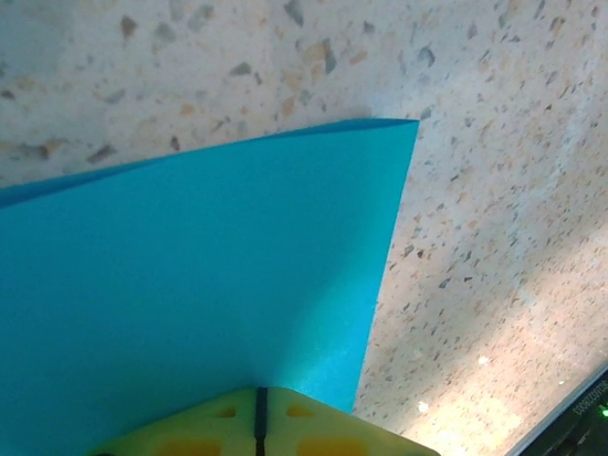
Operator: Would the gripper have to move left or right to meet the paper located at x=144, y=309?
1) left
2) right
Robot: 1)
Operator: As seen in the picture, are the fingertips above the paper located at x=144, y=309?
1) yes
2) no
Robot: 2)
